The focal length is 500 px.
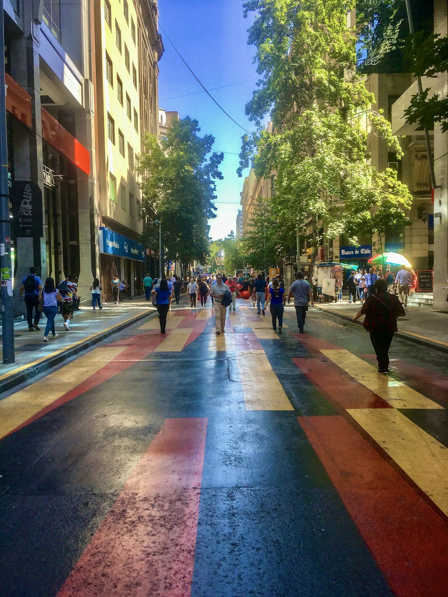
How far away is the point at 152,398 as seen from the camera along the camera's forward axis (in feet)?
22.8

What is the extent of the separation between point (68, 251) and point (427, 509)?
27.0 meters

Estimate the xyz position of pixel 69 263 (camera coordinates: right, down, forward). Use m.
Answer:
(-8.83, -1.99, 28.36)

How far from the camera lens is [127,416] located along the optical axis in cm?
607

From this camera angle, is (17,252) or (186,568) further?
(17,252)

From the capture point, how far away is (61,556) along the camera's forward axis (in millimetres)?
2994

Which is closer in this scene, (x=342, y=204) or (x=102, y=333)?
(x=102, y=333)

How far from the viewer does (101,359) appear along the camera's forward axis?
10.5m

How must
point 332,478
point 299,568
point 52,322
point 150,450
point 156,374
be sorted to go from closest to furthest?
point 299,568 → point 332,478 → point 150,450 → point 156,374 → point 52,322

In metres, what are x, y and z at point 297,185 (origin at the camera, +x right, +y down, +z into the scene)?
(4.02, -6.20, 27.28)

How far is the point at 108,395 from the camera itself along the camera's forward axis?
723cm

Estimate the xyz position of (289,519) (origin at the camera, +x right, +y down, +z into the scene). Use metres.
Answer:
(0.44, 1.51, 3.38)

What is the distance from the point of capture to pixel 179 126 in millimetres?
43406

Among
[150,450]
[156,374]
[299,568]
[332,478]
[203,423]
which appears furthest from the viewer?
[156,374]

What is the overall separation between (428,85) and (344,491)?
68.1 ft

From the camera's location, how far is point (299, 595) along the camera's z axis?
2.59m

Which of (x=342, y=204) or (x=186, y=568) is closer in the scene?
(x=186, y=568)

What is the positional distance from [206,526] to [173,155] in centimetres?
4161

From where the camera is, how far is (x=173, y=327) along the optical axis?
1697 centimetres

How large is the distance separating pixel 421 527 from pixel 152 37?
2390 inches

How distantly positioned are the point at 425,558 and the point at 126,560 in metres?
1.74

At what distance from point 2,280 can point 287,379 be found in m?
5.77

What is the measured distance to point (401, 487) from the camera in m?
3.90
